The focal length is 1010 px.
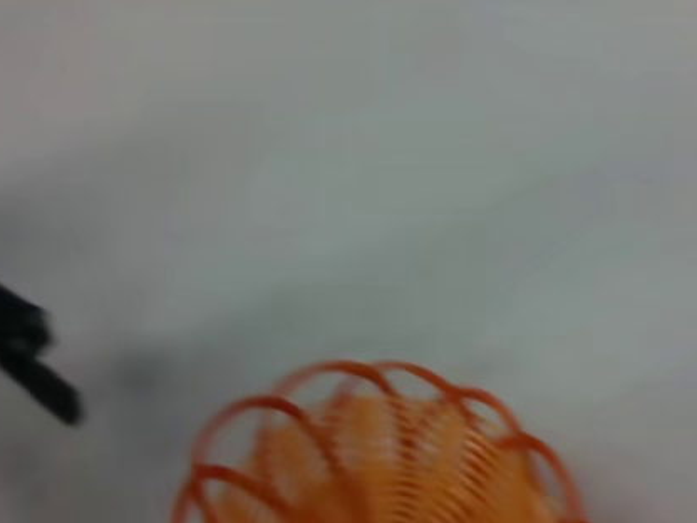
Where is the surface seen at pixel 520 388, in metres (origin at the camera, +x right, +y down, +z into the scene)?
(0.061, 0.045, 0.360)

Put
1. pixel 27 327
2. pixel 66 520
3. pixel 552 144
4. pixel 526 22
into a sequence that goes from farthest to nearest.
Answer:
pixel 526 22 → pixel 552 144 → pixel 66 520 → pixel 27 327

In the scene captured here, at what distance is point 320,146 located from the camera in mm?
465

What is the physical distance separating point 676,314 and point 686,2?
0.592 feet

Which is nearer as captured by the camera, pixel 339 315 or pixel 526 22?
pixel 339 315

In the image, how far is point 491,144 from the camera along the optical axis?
44.2cm

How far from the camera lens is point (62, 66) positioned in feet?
1.803

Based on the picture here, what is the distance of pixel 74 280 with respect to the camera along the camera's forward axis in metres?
0.443

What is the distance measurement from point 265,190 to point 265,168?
1.4 centimetres

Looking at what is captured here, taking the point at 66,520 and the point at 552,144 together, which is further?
the point at 552,144

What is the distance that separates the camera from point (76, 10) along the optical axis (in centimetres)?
58.1

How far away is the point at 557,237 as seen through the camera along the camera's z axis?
40.1 cm

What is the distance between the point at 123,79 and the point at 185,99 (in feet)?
0.142

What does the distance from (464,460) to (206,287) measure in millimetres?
153

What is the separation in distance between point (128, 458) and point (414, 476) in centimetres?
11.5

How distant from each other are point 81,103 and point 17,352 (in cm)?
24.7

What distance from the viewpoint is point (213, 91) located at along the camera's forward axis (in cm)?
50.8

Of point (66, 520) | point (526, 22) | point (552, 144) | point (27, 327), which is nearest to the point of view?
point (27, 327)

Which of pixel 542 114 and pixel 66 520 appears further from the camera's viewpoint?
pixel 542 114

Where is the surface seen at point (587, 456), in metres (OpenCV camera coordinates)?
(0.080, 0.065, 0.337)

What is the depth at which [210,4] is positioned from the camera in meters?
0.558

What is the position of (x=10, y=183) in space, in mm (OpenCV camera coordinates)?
(-162, -37, 494)

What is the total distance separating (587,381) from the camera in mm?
355
